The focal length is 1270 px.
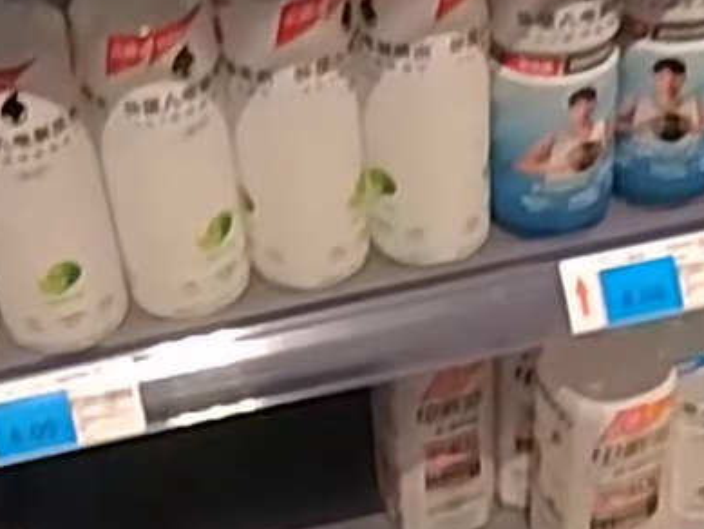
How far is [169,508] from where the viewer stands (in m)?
1.01

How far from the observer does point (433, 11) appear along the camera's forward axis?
1.946 feet

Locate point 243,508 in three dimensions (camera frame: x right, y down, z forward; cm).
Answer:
(-8.8, 19.7, 103.1)

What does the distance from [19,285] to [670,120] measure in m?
0.35

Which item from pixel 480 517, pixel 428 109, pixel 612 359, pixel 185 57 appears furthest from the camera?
pixel 480 517

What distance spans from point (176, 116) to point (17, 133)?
0.241 feet

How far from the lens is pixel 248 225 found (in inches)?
26.10

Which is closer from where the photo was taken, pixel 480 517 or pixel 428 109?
pixel 428 109

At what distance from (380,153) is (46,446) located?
9.06 inches

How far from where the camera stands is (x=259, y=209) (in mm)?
661

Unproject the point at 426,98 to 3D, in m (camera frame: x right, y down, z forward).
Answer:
(0.037, -0.083, 0.636)

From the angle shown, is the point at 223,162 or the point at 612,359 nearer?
the point at 223,162

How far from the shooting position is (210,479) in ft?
3.35

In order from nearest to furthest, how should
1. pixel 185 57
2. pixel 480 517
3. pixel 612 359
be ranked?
1. pixel 185 57
2. pixel 612 359
3. pixel 480 517

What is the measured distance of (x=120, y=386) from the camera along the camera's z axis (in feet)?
2.15

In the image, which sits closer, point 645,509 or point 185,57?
point 185,57

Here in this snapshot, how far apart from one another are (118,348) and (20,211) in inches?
4.30

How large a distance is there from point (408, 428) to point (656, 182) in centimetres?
22.7

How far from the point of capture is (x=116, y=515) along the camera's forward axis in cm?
99.0

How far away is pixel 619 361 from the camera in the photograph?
0.77 metres

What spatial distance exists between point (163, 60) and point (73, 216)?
3.73 inches

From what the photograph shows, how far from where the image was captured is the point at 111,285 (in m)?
0.65

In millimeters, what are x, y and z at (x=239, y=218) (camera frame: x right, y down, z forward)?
(-58, -24, 656)
